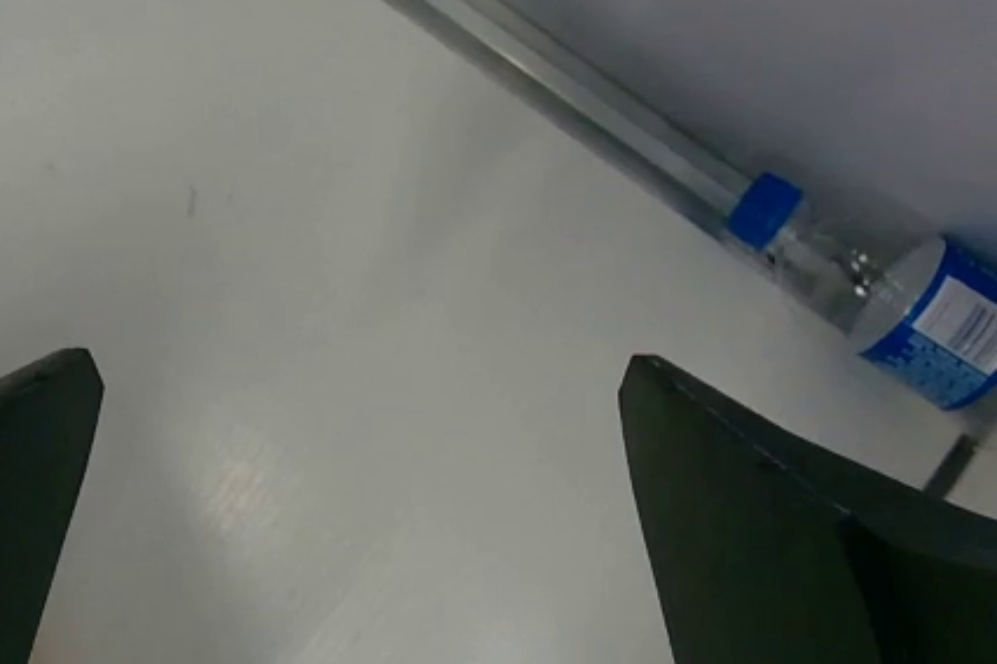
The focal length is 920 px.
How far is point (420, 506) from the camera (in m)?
0.400
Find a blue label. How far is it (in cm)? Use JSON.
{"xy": [970, 323], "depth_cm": 34.5}
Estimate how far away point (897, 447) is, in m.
0.402
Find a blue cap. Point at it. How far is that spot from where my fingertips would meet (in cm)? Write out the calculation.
Where the fingertips would meet: at (354, 375), depth ≈ 14.9 cm
Blue cap: at (773, 199), depth ≈ 37.8 cm
Forward = object depth - fingertip depth = 37.8 - 14.9 = 22.9 cm
Right of the fingertips ≈ 16.4 cm
Down from the fingertips ≈ -4.3 cm
Total distance = sqrt(forward^2 + right^2 + down^2) = sqrt(22.9^2 + 16.4^2 + (-4.3)^2) = 28.5 cm
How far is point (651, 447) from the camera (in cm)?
13.2
